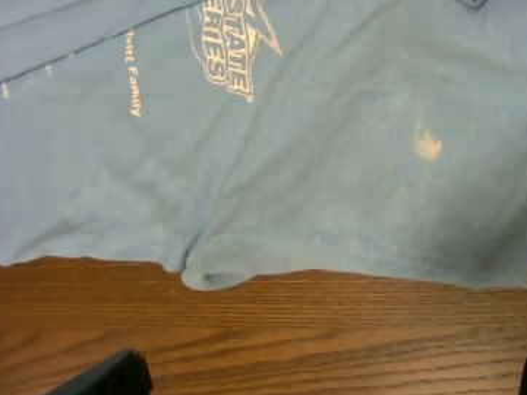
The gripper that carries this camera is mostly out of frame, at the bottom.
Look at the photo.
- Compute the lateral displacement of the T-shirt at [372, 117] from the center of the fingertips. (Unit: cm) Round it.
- 2 centimetres to the right, roughly.
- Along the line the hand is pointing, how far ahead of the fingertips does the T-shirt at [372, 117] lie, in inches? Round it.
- Looks like 8 inches.
